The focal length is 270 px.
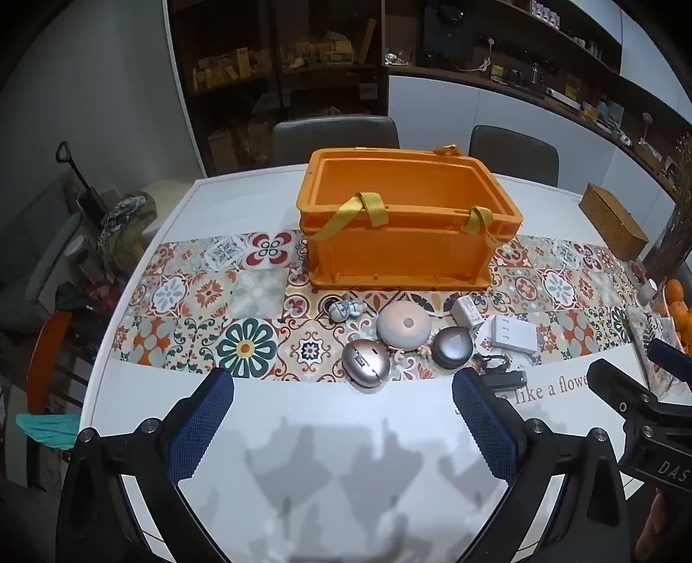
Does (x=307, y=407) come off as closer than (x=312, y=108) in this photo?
Yes

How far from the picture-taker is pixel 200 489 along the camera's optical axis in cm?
22.8

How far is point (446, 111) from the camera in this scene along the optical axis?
0.833 m

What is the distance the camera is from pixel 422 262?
0.367m

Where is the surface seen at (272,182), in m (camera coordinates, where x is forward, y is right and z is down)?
(0.625, -0.180, -0.288)

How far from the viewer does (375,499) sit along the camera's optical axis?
9.01 inches

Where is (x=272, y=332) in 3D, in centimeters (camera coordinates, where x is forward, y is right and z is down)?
(36.2, -9.8, 5.3)

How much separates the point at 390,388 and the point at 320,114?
3.815ft

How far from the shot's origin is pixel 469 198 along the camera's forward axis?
41.5 centimetres

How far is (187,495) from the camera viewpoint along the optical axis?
0.719 feet

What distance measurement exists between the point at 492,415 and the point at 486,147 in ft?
2.691

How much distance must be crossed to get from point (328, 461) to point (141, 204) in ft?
4.638

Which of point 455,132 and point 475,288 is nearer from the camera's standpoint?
point 475,288

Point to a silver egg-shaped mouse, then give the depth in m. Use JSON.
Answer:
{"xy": [366, 364], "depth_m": 0.301}

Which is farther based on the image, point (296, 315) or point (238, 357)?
point (296, 315)

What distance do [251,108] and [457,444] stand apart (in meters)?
1.807

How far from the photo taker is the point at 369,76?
1.326m

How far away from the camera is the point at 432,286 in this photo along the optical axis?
15.09 inches
